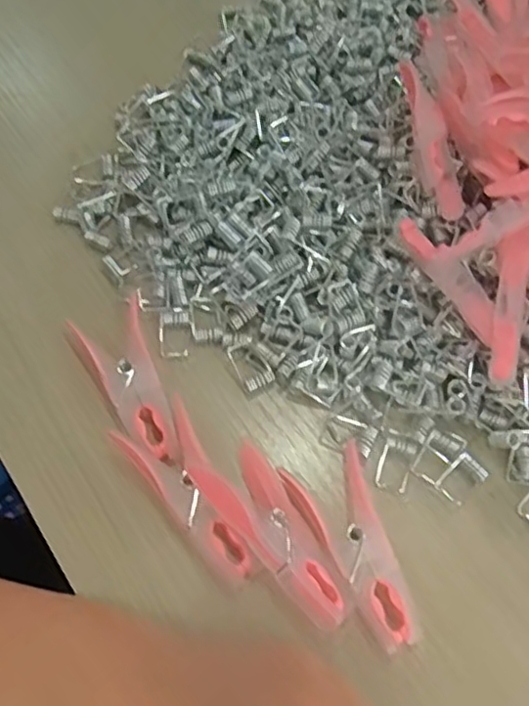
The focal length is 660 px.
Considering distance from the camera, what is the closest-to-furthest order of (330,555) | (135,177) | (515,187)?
(330,555) < (515,187) < (135,177)

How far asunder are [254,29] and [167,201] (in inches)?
5.28

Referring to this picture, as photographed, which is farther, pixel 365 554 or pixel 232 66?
pixel 232 66

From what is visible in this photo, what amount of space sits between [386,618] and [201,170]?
0.222 metres

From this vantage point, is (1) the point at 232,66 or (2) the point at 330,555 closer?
(2) the point at 330,555

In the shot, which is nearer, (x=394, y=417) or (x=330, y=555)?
(x=330, y=555)

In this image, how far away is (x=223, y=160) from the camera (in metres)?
0.334

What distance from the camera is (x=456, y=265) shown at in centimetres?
28.5

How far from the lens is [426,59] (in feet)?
1.143

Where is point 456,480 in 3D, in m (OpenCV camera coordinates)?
(0.081, 0.054, 0.274)

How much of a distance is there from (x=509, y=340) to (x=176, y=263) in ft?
0.501

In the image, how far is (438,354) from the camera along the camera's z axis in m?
0.292

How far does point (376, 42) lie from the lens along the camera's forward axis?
1.205 ft

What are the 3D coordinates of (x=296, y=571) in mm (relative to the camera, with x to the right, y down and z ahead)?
(12, 80, 238)

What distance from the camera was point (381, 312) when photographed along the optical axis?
29.5 cm

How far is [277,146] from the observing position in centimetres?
33.2

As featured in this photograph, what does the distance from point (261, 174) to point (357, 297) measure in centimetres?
8.4

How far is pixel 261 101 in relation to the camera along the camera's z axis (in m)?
0.347

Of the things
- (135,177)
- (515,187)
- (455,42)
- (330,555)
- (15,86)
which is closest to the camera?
(330,555)

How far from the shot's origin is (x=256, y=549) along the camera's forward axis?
242 millimetres

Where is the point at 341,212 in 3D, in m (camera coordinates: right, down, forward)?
(0.037, -0.067, 0.315)

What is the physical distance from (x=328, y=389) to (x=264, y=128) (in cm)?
14.3

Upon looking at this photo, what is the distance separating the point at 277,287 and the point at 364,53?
0.156m
